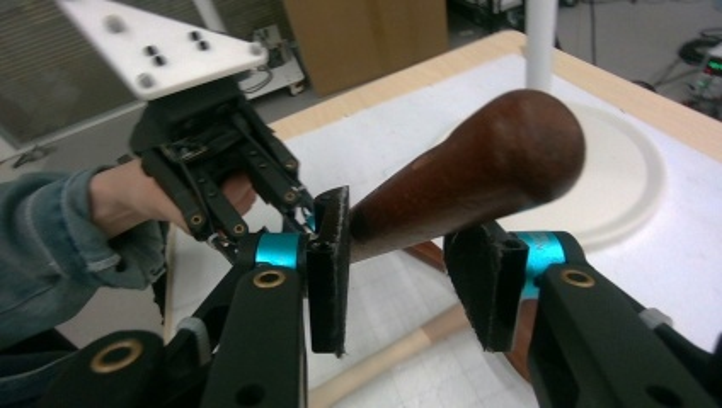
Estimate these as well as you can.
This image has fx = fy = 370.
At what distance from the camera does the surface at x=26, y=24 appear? The camera is 79.9 in from the surface at x=26, y=24.
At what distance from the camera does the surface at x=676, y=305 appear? The camera is 9.8 in from the surface at x=676, y=305.
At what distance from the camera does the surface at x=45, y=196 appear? The camera is 11.0 in from the surface at x=45, y=196.
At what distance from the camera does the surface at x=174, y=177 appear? The camera is 7.8 in from the surface at x=174, y=177.
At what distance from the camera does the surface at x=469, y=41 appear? The camera is 76.2 in from the surface at x=469, y=41.
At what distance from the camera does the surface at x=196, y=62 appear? The camera is 6.7 in from the surface at x=196, y=62.
